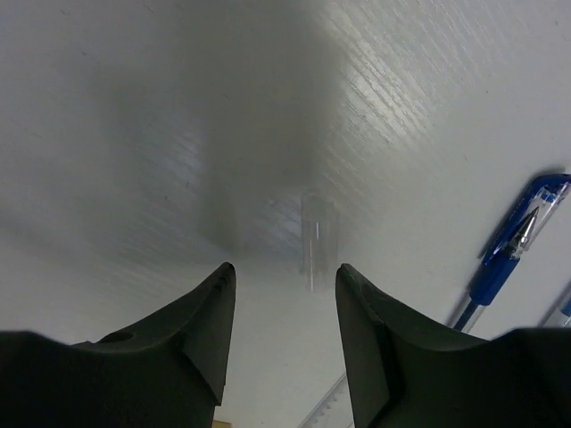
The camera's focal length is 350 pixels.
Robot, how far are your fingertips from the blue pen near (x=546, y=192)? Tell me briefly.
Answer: Something like 11.1 centimetres.
